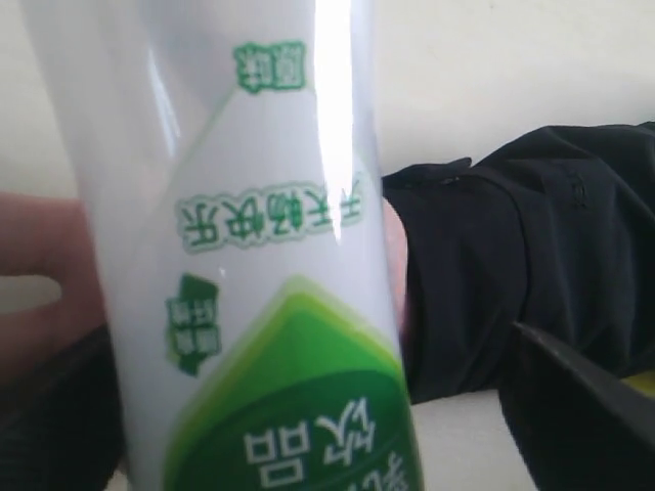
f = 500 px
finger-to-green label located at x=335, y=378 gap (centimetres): 3.9
